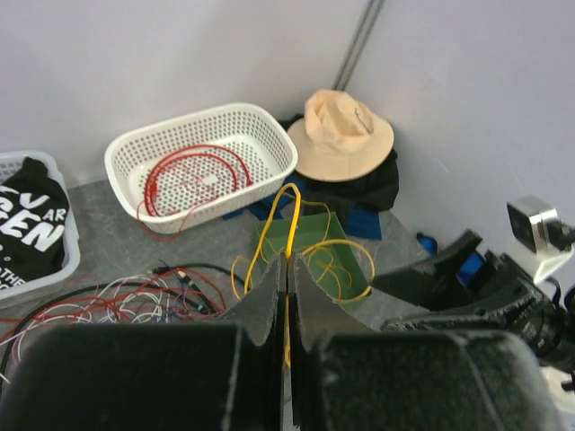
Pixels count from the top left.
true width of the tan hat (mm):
203
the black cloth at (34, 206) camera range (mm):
536
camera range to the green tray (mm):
767
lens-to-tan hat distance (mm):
769
